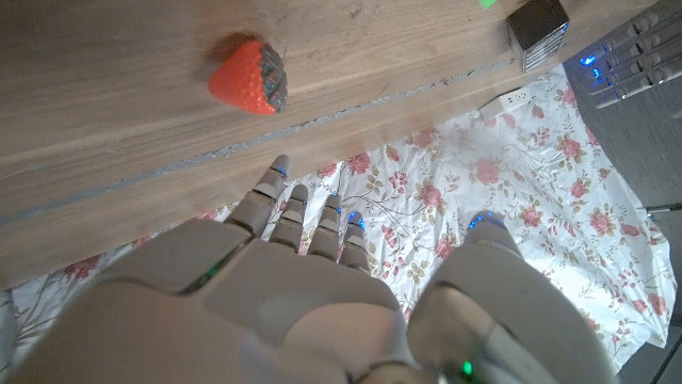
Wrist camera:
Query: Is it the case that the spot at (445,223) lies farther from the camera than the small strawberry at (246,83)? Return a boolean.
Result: True
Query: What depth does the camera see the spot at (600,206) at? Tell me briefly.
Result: Its depth is about 30.5 in.
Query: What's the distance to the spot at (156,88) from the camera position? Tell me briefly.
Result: Depth: 6.0 in.
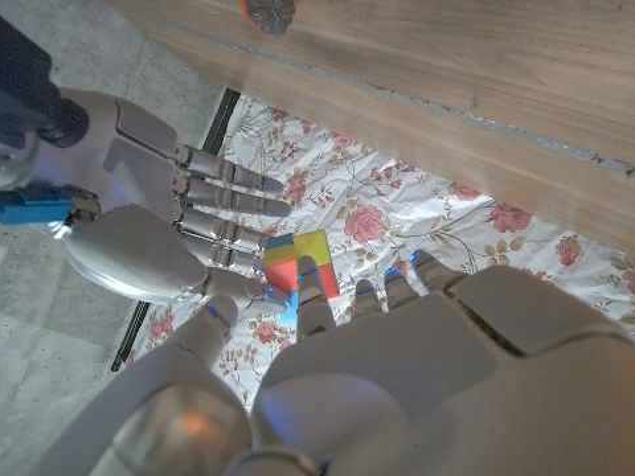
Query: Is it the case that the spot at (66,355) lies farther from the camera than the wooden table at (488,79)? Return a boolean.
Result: True
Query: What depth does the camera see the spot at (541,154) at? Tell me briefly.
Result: Its depth is about 10.7 in.
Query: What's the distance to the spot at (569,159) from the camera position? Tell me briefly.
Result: Depth: 10.0 in.
